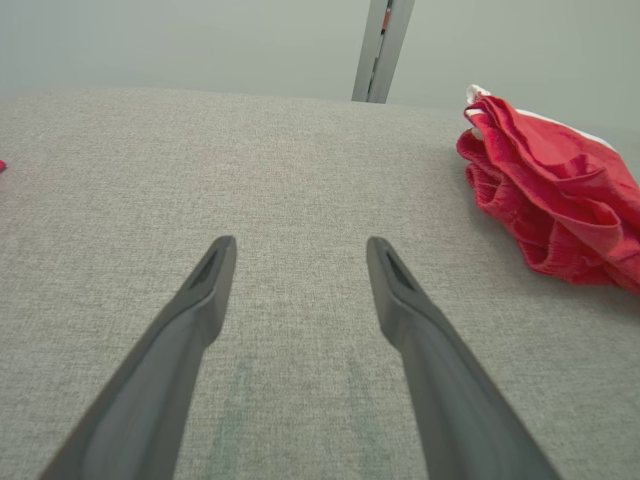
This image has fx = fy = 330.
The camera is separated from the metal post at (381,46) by 615 millimetres.
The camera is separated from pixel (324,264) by 185 millimetres.
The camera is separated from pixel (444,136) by 325 millimetres.
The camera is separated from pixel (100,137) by 248 millimetres.
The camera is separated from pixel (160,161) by 231 millimetres.
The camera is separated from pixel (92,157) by 226 millimetres.
